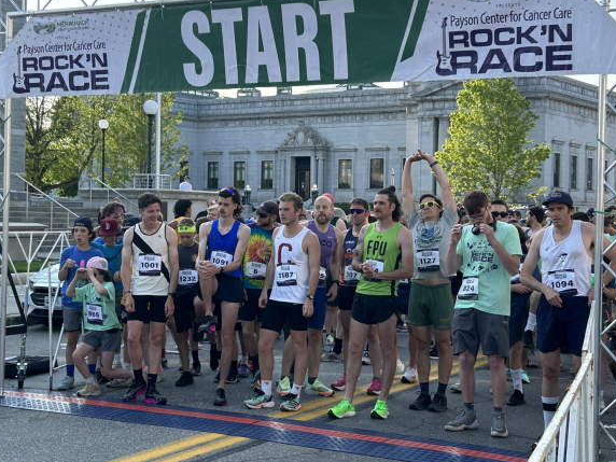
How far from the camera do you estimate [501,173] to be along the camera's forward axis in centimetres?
5158

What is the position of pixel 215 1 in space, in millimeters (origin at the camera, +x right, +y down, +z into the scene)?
(-952, -2372, 8186)

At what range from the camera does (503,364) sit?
705 centimetres

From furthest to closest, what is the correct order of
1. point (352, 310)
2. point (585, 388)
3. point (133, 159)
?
point (133, 159) → point (352, 310) → point (585, 388)

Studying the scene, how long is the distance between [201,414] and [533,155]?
46499 mm

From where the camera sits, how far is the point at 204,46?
27.4 feet

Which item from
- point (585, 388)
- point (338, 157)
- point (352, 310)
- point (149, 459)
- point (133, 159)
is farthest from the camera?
point (338, 157)

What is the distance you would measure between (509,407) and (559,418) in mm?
5310

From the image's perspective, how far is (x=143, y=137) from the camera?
4983cm

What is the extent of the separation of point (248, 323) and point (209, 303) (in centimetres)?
64

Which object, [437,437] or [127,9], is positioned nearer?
[437,437]

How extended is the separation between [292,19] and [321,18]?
31cm

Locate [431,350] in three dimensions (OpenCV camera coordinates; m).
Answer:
(1.78, 1.73, 11.38)

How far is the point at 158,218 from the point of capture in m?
8.59

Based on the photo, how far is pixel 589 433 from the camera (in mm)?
4436

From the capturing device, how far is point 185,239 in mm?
9599

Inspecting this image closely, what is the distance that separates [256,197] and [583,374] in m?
68.7

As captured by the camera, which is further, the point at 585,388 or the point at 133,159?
the point at 133,159

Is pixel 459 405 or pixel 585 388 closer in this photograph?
pixel 585 388

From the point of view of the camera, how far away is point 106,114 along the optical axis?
50.4 meters

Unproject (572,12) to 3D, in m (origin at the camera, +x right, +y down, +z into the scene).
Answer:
(2.22, -1.83, 6.60)

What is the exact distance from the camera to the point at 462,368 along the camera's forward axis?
279 inches

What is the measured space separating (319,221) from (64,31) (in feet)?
11.9
